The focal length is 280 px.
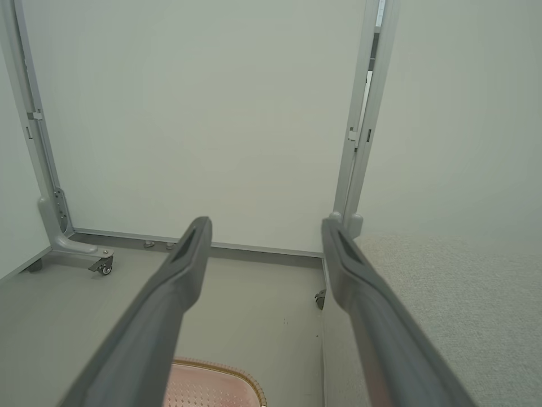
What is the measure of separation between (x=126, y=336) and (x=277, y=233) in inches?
34.85

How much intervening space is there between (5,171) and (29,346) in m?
0.462

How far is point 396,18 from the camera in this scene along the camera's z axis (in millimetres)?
687

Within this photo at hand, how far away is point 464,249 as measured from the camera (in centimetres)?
48.2

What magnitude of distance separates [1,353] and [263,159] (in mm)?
839

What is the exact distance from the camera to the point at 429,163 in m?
0.810

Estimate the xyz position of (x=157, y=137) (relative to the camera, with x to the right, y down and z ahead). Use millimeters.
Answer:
(-355, -205, 844)

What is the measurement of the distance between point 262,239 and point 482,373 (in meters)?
0.721

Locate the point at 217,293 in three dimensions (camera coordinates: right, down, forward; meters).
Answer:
(-0.168, 0.278, 0.853)

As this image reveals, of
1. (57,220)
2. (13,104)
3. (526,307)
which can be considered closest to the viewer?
(526,307)

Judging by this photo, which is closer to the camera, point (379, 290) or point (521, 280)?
point (379, 290)

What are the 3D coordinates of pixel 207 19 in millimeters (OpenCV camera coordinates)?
(-168, -486, 714)

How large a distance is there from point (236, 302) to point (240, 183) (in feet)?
1.191

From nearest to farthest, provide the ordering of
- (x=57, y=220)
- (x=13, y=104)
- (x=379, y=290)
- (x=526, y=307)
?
(x=379, y=290) → (x=526, y=307) → (x=13, y=104) → (x=57, y=220)

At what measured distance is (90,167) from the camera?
897mm

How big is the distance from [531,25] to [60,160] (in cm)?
140.1

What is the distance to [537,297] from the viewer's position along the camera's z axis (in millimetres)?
369

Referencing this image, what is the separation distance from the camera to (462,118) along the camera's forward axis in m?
0.758

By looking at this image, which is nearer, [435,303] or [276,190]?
[435,303]

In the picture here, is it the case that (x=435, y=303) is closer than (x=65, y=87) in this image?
Yes

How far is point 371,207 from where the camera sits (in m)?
0.876

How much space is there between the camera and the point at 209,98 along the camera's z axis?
0.791m

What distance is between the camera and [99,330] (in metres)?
0.691
